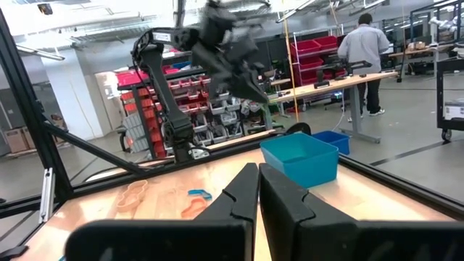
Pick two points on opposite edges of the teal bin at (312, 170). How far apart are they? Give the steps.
True size ≈ 20.3 cm
Opposite edges: (261, 142), (336, 173)
Size in the image = sqrt((336 - 261)^2 + (173 - 142)^2) = 81 px
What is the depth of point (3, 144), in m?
4.37
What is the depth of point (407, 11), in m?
4.66
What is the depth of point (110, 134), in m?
5.09
